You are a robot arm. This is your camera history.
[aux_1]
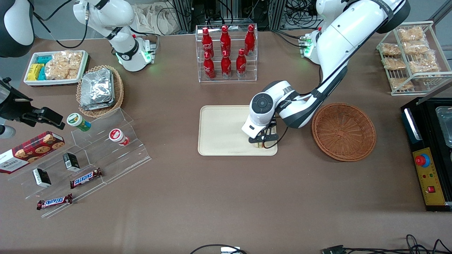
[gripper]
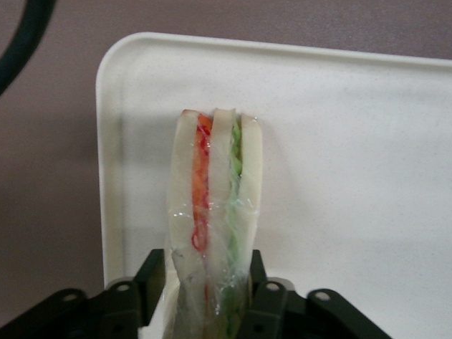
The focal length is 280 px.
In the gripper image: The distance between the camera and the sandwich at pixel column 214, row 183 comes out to 0.140 m.
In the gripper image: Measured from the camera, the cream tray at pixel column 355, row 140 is 0.173 m away.
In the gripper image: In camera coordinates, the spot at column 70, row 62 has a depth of 0.179 m.
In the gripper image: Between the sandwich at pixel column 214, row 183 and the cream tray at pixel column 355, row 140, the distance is 0.096 m.
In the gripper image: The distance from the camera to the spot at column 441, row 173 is 0.173 m.
